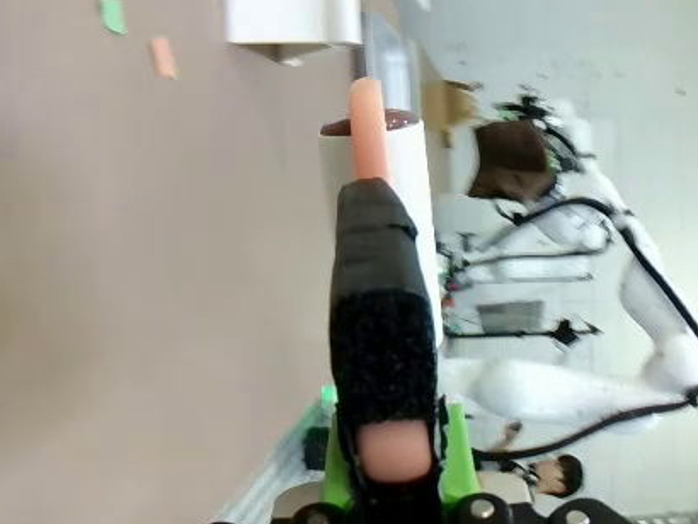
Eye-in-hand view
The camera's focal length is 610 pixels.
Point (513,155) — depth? 3.3ft
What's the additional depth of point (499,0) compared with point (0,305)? 12.3ft
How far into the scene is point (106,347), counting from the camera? 1.1ft
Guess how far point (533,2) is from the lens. 12.9ft
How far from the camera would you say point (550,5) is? 12.8ft
